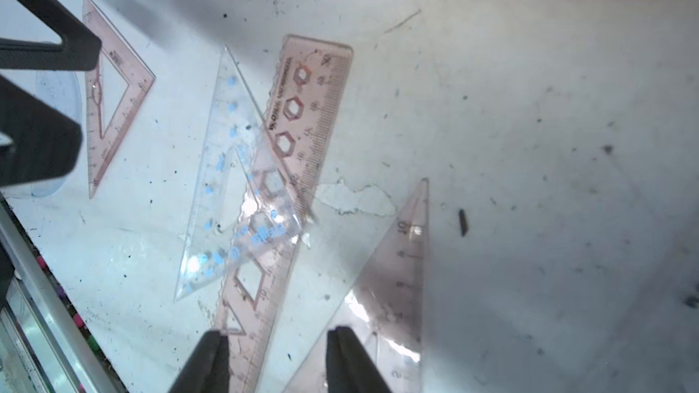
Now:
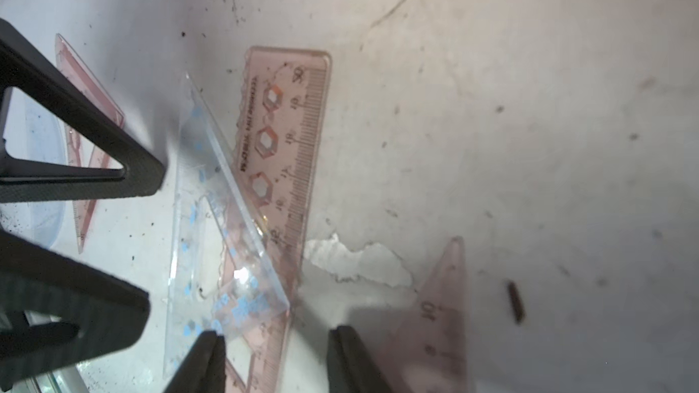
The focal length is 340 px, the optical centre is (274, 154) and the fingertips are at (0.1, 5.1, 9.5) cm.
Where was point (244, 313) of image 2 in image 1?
[259, 240]
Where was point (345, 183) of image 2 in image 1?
[354, 142]
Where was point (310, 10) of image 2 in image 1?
[339, 13]
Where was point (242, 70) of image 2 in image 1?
[278, 51]
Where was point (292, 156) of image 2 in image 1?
[315, 120]
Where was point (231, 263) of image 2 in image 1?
[253, 202]
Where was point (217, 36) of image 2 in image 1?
[257, 21]
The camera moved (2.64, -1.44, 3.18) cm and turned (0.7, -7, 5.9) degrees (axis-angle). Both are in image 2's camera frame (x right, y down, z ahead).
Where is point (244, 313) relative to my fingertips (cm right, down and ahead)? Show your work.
Match in image 1: (259, 240)
Lens distortion: small
With the camera's turn undone = (259, 240) rotated by (-0.7, 7, -5.9) degrees = (310, 244)
Disparity in y = 244 − 313 = -69 px
Pixels from centre = 244 − 154 = 90 px
Depth = (focal length × move down − pixels from centre × move ahead) ÷ disparity = (340 × (-1.44) − 90 × 3.18) ÷ (-69) = (-489.6 − 286.2) ÷ (-69) = -775.8 ÷ (-69) = 11.2 cm
Right of the camera ≈ -1.0 cm
Down from the camera ≈ 4.9 cm
From the fingertips = (right, down, depth) − fingertips = (-1.0, 4.9, 11.2) − (0.1, 5.1, 9.5) = (-1.1, -0.2, 1.7) cm
Would closing now pinch that exact spot? no
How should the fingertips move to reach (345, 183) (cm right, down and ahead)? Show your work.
Match in image 1: (354, 142)
Lens distortion: small
With the camera's turn undone = (354, 142) rotated by (-0.7, 7, -5.9) degrees = (398, 135)
Disparity in x = 398 − 345 = 53 px
Pixels from centre = 398 − 274 = 124 px
Depth = (focal length × move right − pixels from centre × move ahead) ÷ disparity = (340 × 2.64 − 124 × 3.18) ÷ 53 = (897.6 − 394.32) ÷ 53 = 503.28 ÷ 53 = 9.5 cm
Right of the camera = (x − centre x) × depth ÷ focal length = (345 − 274) × 9.5 ÷ 340 = 2.0 cm
Down from the camera = (y − centre y) × depth ÷ focal length = (183 − 154) × 9.5 ÷ 340 = 0.8 cm
From the fingertips = (right, down, depth) − fingertips = (2.0, 0.8, 9.5) − (0.1, 5.1, 9.5) = (1.9, -4.3, 0.0) cm
Would closing now pinch that exact spot? no
